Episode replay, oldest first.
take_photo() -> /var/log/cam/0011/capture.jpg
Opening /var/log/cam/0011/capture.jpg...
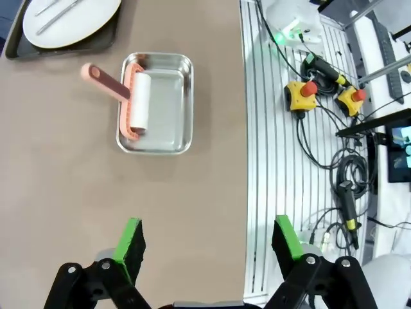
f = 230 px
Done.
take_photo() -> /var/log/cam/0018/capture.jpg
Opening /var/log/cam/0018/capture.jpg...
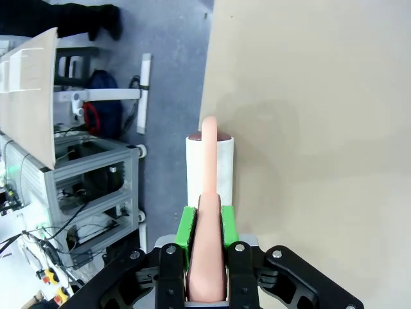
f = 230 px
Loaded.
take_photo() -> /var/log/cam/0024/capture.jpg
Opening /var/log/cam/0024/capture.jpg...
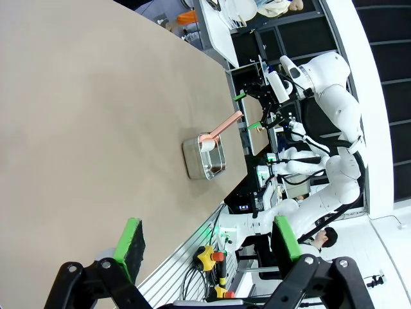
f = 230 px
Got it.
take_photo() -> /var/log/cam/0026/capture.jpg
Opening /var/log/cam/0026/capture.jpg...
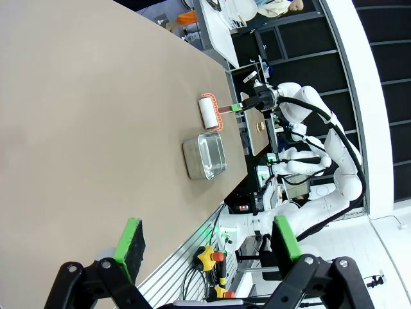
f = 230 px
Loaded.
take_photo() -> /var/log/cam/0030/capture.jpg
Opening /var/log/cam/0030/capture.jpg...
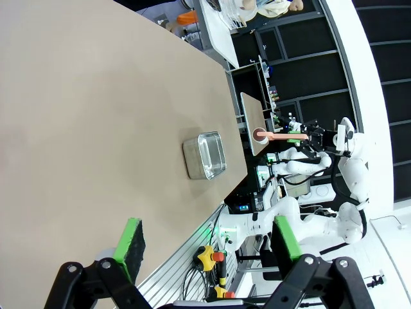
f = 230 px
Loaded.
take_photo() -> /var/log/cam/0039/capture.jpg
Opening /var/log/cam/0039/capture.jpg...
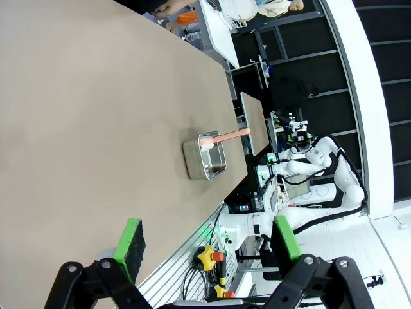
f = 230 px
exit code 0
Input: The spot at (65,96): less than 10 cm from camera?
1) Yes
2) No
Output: 2
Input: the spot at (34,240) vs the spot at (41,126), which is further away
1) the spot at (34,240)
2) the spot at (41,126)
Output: 2
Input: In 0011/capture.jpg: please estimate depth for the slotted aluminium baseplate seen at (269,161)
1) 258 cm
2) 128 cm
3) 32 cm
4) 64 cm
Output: 4
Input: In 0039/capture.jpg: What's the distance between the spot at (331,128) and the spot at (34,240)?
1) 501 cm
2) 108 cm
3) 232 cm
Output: 1
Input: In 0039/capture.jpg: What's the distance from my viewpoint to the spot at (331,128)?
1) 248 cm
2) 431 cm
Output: 2
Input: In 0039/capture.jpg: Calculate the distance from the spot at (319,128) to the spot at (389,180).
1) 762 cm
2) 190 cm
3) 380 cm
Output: 2
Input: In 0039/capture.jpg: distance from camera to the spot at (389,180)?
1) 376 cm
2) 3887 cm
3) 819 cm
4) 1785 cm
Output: 1
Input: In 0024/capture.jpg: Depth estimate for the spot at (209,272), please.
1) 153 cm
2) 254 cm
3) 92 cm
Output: 3
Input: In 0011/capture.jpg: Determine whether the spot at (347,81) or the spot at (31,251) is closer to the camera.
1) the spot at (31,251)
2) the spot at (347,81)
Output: 1
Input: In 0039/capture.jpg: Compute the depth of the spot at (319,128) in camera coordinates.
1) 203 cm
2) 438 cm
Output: 2
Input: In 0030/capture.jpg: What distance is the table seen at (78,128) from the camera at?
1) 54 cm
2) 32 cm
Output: 2
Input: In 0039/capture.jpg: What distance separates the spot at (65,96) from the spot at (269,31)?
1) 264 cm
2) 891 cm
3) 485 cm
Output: 3
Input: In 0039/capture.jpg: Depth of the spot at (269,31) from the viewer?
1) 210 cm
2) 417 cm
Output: 2
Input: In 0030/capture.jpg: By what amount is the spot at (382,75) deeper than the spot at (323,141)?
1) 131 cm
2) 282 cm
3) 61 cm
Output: 2
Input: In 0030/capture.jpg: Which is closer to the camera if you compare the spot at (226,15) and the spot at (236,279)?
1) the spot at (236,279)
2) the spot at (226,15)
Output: 1
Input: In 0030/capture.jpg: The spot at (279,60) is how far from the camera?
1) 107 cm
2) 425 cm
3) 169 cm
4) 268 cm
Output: 2
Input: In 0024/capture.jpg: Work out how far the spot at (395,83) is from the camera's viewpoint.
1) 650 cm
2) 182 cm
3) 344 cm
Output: 3
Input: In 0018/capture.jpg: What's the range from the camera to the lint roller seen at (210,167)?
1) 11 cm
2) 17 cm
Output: 2
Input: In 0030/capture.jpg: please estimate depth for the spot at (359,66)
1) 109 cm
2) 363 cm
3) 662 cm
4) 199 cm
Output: 2
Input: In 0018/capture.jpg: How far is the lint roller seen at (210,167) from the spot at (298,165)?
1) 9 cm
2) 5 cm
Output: 1
